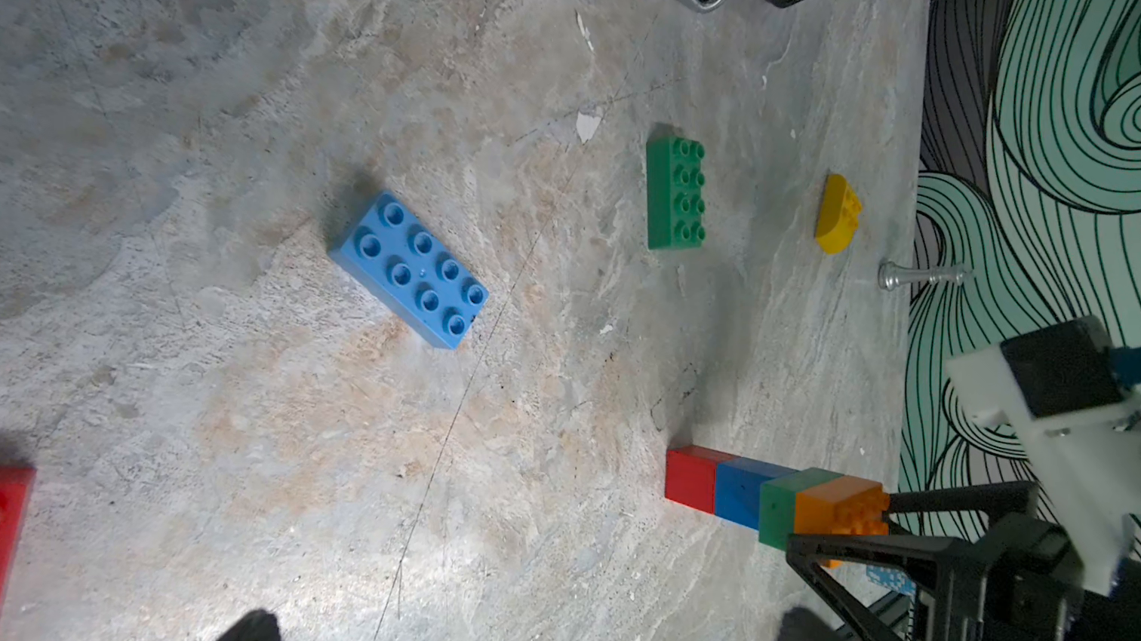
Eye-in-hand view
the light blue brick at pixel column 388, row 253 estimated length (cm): 6
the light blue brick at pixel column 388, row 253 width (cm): 3
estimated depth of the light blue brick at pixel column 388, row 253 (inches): 8
